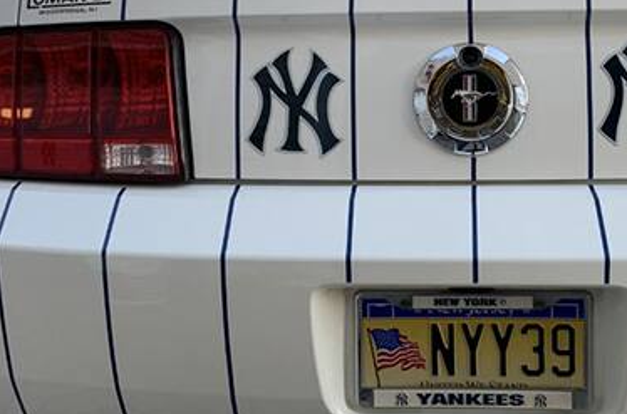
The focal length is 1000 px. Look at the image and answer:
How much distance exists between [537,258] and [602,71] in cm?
35

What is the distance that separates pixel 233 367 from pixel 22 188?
52cm

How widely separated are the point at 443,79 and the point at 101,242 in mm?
657

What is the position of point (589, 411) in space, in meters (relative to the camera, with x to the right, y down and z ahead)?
(0.48, 0.36, 1.75)

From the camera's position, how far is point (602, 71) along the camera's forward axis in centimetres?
170

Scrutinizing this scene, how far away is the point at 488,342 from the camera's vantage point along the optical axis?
5.78 feet

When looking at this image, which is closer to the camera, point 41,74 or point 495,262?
point 495,262

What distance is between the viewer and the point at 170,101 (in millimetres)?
1866

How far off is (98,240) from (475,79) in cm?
71

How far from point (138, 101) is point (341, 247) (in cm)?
48

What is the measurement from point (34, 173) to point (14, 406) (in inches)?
17.3

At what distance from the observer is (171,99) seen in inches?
73.5

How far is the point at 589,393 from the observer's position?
1.75m

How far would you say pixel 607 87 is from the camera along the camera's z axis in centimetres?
170

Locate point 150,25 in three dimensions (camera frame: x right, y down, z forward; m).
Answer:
(-0.29, -0.33, 1.86)

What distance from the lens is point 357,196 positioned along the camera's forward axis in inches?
69.4

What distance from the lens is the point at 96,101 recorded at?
192cm

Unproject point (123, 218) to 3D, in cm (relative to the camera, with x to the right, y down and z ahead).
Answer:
(-33, 2, 184)

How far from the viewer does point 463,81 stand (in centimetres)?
172
